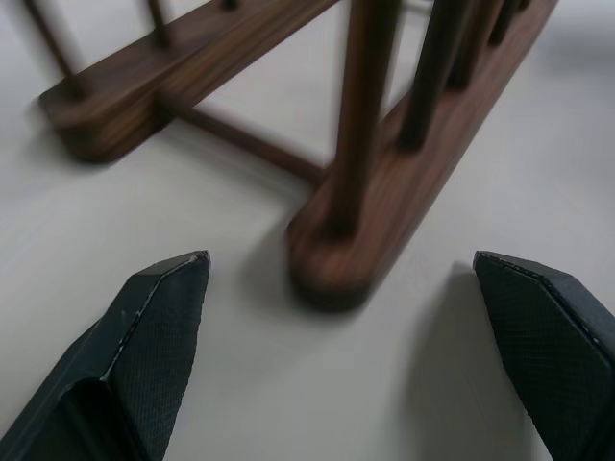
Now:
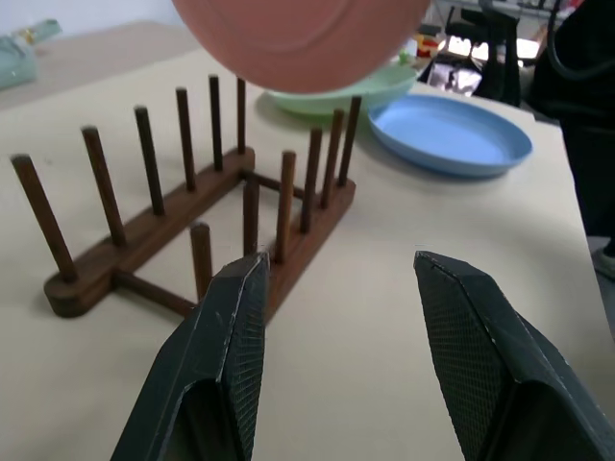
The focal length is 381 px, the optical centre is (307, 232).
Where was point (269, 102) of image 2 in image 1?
out of view
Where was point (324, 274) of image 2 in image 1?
[538, 122]
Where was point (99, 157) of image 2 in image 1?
out of view
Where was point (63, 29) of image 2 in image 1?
out of view
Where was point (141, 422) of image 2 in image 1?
on the gripper
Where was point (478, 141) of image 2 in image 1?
out of view
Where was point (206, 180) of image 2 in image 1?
out of view
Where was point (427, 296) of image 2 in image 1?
on the gripper
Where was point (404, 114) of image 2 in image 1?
out of view
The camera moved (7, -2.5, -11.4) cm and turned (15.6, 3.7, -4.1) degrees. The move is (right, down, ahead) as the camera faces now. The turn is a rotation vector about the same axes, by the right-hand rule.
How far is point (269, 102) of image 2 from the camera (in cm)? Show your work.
Same point in image 1: out of view, so can't triangulate
Depth ~ 50.3 cm
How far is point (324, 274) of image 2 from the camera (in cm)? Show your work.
Same point in image 1: (538, 122)
Lens distortion: small
With the camera's turn undone = (538, 122) rotated by (-15.6, -3.7, 4.1) degrees = (502, 245)
Parallax in x = 502 - 324 = 178 px
Pixels from centre = 502 - 307 = 195 px
Depth = (focal length * move right - pixels from centre * move ahead) / parallax = (381 * 7 - 195 * (-11.4)) / 178 = (2667 - (-2223)) / 178 = 4890 / 178 = 27.5 cm
